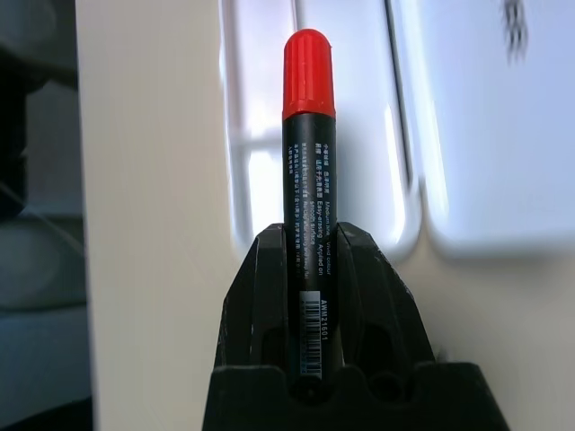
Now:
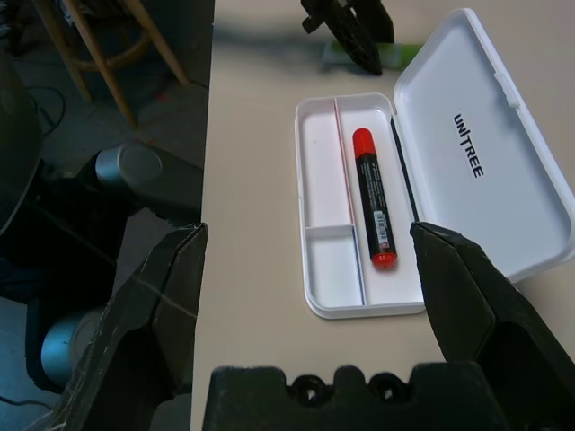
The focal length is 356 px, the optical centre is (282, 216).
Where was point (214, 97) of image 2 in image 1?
out of view
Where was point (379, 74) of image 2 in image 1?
out of view
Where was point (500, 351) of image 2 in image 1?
on the gripper
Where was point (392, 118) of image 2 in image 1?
out of view
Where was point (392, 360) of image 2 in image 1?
hidden
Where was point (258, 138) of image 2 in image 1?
out of view
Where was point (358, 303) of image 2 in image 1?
hidden
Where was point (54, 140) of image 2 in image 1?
out of view
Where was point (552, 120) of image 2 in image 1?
out of view
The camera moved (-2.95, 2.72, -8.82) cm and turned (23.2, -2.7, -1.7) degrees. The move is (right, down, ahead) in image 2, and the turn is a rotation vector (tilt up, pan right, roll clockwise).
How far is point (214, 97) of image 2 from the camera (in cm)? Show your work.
In image 1: out of view, so can't triangulate
Depth by eye ≈ 35.4 cm
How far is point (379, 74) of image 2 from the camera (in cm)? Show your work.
In image 1: out of view, so can't triangulate
Depth by eye ≈ 34.7 cm
